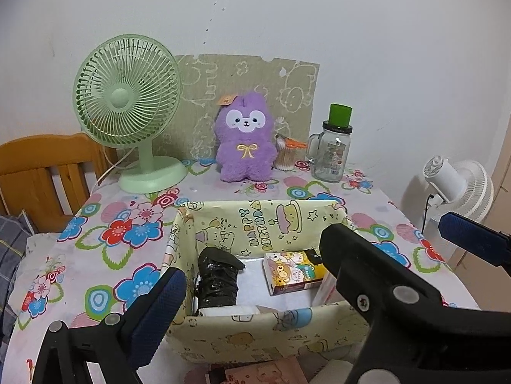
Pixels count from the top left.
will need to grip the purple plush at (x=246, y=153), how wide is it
4.7 inches
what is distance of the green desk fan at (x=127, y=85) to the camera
11.4 inches
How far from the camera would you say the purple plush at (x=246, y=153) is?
19.6 inches
